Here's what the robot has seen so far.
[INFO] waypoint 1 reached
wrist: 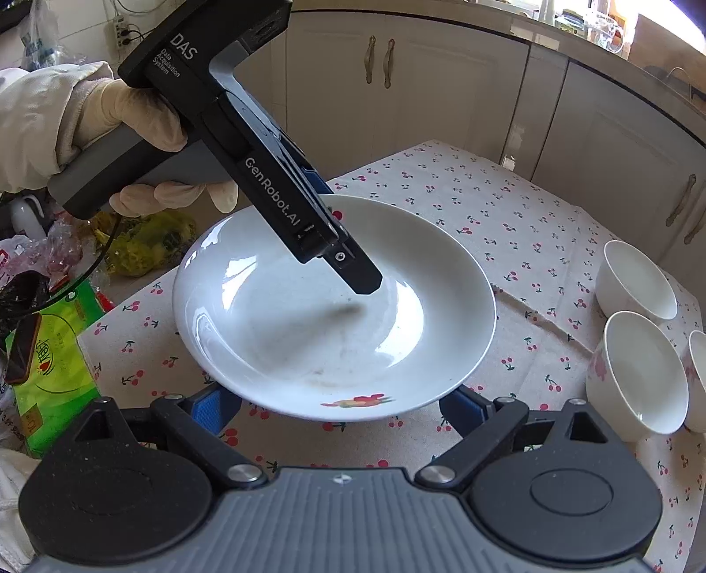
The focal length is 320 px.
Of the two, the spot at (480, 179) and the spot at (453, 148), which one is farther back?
spot at (453, 148)
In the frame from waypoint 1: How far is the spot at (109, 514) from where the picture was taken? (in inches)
1.5
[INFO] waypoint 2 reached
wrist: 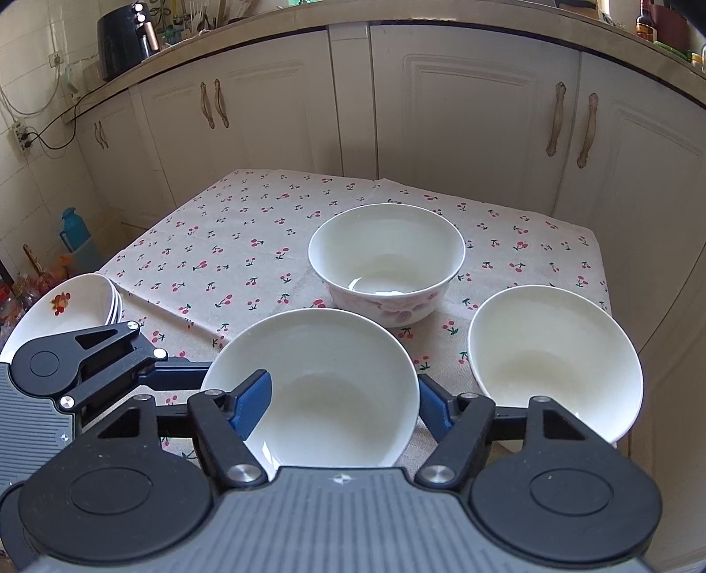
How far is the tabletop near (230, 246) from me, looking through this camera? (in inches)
13.6
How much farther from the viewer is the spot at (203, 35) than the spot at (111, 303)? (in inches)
11.5
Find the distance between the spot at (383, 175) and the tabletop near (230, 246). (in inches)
17.3
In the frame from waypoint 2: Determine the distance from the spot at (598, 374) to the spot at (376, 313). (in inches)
6.0
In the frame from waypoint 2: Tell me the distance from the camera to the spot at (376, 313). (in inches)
8.3
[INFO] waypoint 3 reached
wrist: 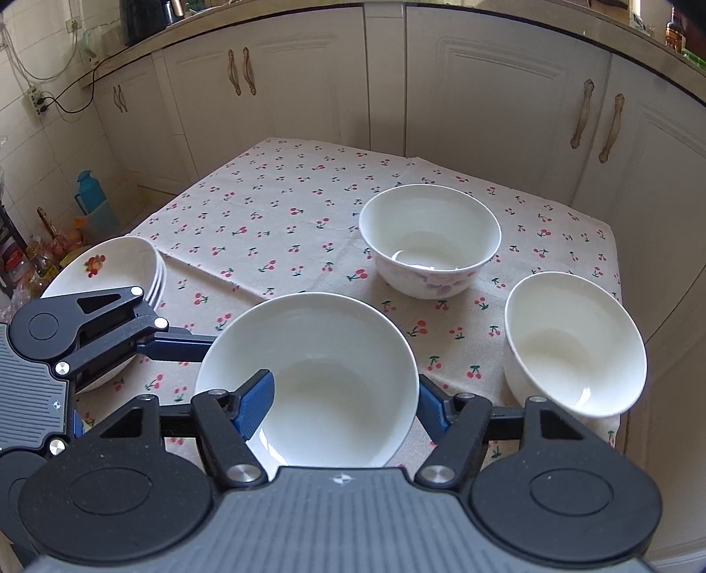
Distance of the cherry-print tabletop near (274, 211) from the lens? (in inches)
14.2
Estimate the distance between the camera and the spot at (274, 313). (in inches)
6.3
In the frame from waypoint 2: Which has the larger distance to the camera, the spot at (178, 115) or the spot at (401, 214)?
spot at (178, 115)
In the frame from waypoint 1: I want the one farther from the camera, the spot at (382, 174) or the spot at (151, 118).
spot at (382, 174)
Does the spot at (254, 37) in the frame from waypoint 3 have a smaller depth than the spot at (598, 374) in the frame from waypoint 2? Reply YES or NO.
NO
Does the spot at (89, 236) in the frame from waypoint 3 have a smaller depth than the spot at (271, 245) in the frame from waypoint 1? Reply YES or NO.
NO
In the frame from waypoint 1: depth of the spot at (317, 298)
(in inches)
6.3
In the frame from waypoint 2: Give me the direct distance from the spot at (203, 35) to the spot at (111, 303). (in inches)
27.7
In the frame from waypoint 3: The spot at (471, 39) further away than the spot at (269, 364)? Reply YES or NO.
YES
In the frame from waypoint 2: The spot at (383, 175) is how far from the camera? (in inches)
26.3
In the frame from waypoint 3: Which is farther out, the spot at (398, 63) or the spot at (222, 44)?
spot at (222, 44)
